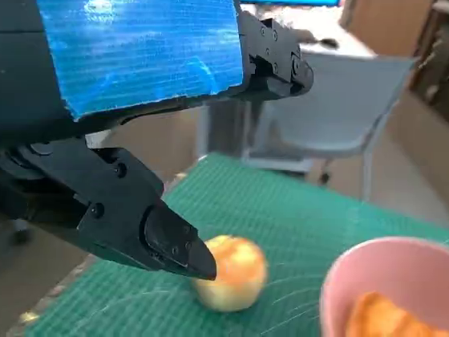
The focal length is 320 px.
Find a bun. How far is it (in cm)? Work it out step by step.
Location: (230, 274)
Edges: (219, 311), (244, 238)
Span in the image = √((244 - 219)² + (311 - 238)²) = 77 px
True span ≈ 7.4 cm
Depth = focal length × true span / span in the image = 320 × 7.4 / 77 = 30.8 cm
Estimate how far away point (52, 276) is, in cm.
113.9
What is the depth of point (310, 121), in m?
1.05
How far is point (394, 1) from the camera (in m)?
3.10
